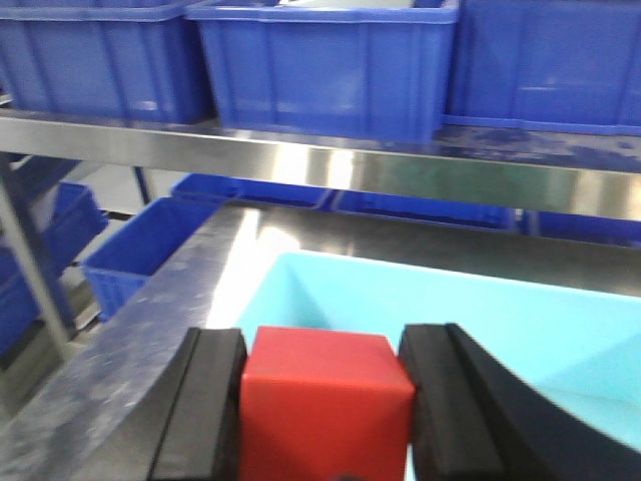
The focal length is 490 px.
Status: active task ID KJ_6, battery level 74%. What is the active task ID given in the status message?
The active task ID is KJ_6.
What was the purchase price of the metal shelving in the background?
The price of the shelving cannot be determined from the photo.
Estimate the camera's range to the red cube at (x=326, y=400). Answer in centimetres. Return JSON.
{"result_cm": 9.6}
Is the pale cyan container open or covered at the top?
It is open.
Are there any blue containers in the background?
Yes, there are.
